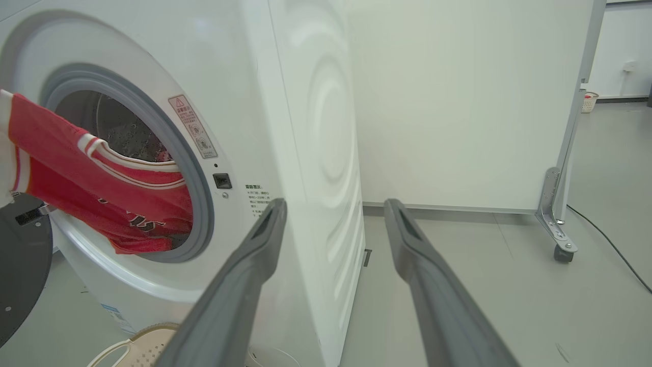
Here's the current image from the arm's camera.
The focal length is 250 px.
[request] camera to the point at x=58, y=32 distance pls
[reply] 11.9 inches
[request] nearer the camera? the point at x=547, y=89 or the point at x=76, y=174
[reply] the point at x=76, y=174
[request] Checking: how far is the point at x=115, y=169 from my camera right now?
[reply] 12.3 inches
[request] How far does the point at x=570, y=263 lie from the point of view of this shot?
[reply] 28.8 inches
